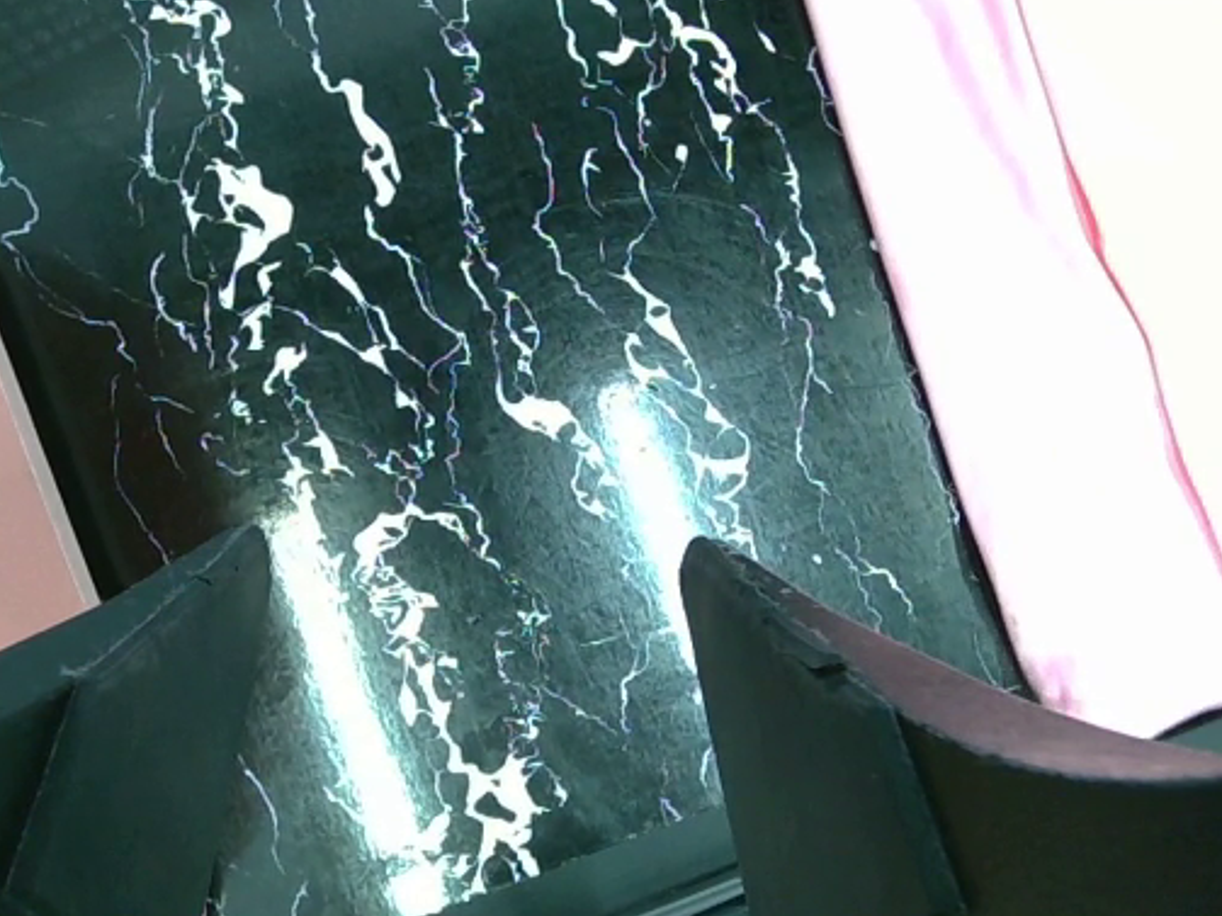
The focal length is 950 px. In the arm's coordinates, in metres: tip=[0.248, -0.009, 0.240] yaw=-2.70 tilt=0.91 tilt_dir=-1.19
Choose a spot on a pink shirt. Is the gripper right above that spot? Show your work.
Pink shirt: pixel (1067, 309)
Going straight down, the gripper lands at: (439, 507)
Error right in the image ≈ 0.258 m
Error up in the image ≈ 0.084 m
Image right, in the arm's axes = (cos(yaw), sin(yaw)) = (cos(-2.70), sin(-2.70)) = (-0.904, -0.427)
Image up, in the arm's axes = (-sin(yaw), cos(yaw)) = (0.427, -0.904)
Move = error right × image right + error up × image up = 0.258 × (-0.904, -0.427) + 0.084 × (0.427, -0.904) = (-0.197, -0.186) m
New position = tip + move = (0.248, -0.009) + (-0.197, -0.186) = (0.051, -0.195) m
Distance to move = √((-0.197)² + (-0.186)²) = 0.271 m
Lined up (within 0.02 m)? 0.271 ≥ 0.02, so no
